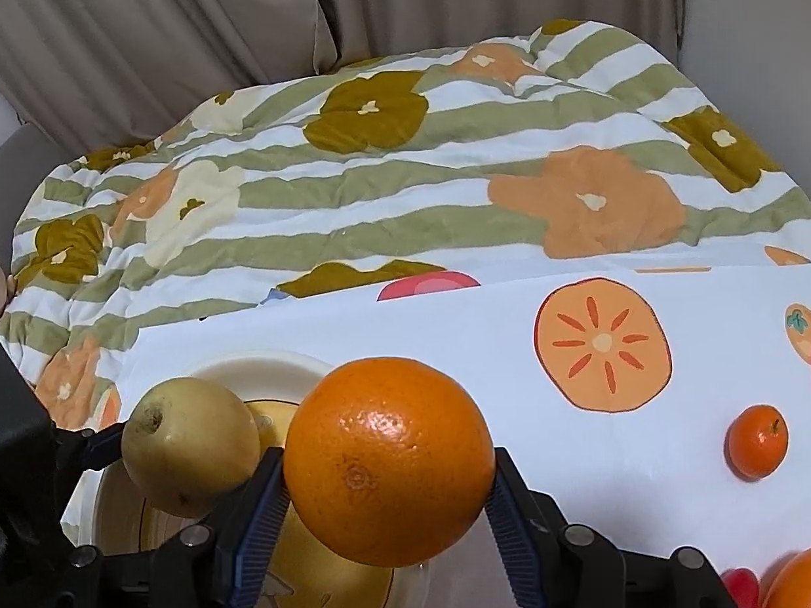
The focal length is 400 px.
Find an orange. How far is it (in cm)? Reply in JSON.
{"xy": [390, 451], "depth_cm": 9.4}
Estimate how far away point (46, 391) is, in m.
0.567
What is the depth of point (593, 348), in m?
0.198
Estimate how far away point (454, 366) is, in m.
0.214
